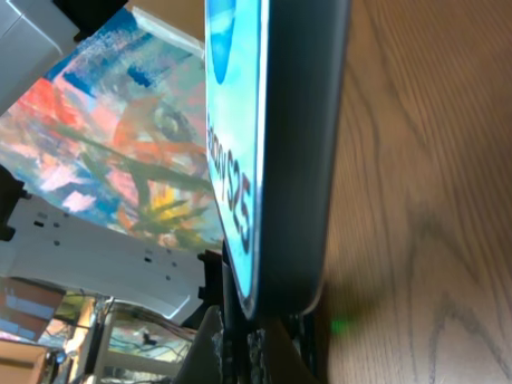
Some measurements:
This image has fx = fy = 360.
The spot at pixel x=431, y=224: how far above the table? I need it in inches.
It's 0.0 in up.

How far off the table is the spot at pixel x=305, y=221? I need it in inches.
Its height is 11.8 in.

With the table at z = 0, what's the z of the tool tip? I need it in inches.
I'd estimate 10.8 in.

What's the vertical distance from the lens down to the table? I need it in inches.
It's 12.8 in up.

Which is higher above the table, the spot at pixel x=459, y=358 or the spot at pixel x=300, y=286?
The spot at pixel x=300, y=286 is higher.

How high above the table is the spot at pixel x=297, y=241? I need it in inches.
Its height is 11.7 in.

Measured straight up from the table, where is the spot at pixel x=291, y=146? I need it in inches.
It's 12.0 in up.

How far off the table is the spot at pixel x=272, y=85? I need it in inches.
Its height is 12.2 in.

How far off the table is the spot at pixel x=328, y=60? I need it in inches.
Its height is 12.0 in.

